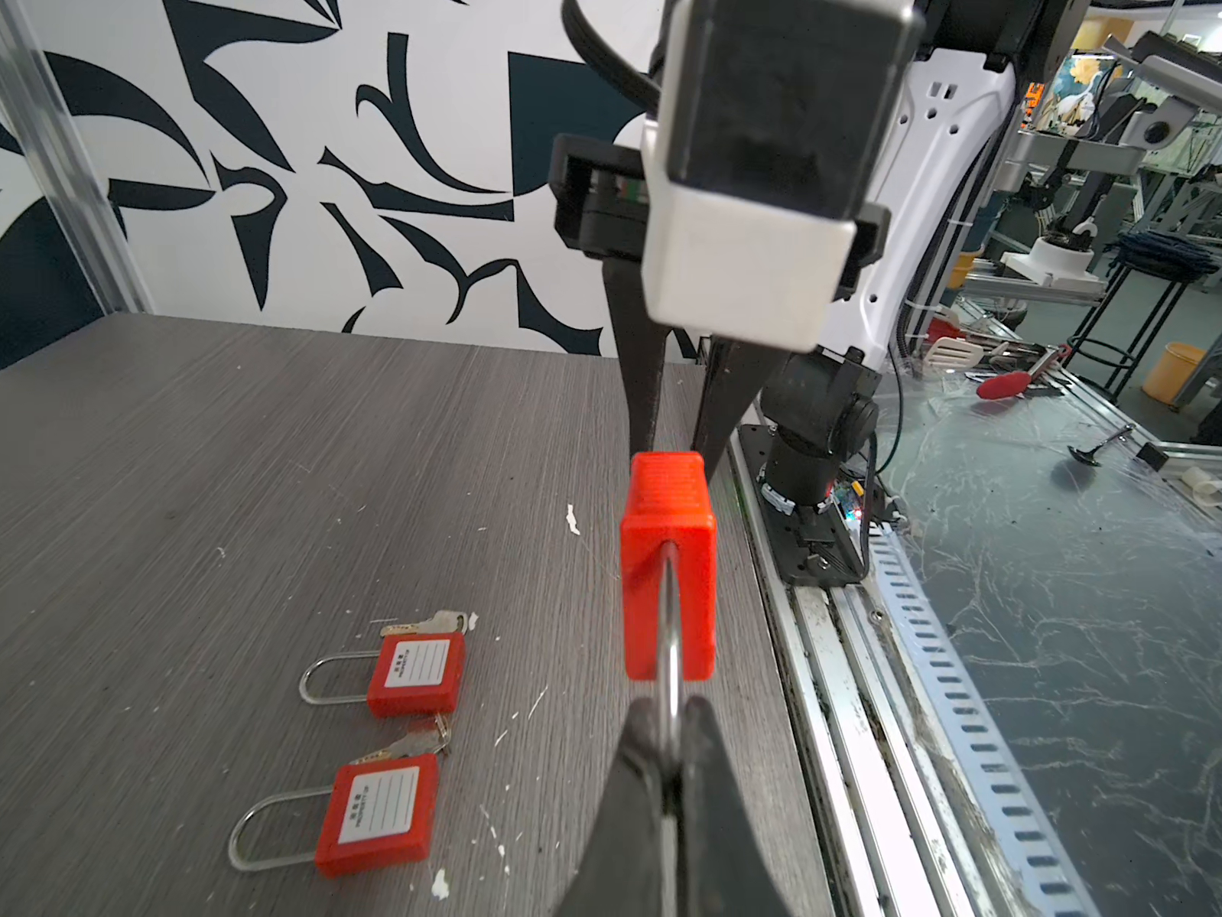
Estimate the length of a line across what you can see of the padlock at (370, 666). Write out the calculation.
Actual span ≈ 9.9 cm
Endpoints: (304, 672), (463, 660)
Apparent span = √((463 - 304)² + (672 - 660)²) = 159 px
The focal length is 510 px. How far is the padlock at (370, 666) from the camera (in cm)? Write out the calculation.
Depth = focal length × actual span / apparent span = 510 × 9.9 / 159 = 31.8 cm
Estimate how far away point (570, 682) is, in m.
0.326
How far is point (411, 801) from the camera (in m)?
0.249
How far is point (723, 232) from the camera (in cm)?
7.8
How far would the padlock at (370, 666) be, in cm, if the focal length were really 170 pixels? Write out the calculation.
Depth = focal length × actual span / apparent span = 170 × 9.9 / 159 = 10.6 cm
